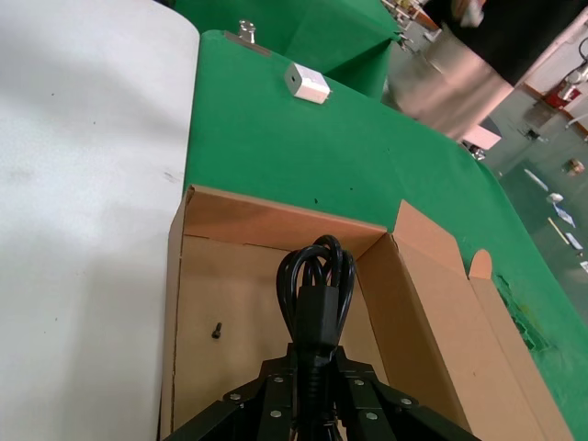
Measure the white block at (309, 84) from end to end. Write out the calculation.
True size ≈ 6.7 cm
Opposite edges: (285, 76), (329, 92)
Size in the image = √((329 − 285)² + (92 − 76)²) = 47 px
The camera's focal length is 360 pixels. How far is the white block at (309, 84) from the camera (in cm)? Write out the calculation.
Distance from the camera = focal length × true size / size in the image = 360 × 6.7 / 47 = 51.3 cm
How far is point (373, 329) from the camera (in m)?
0.319
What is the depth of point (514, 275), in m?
0.511
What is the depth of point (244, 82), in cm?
46.7
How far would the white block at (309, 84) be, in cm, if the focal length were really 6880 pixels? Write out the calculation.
Distance from the camera = focal length × true size / size in the image = 6880 × 6.7 / 47 = 980.8 cm
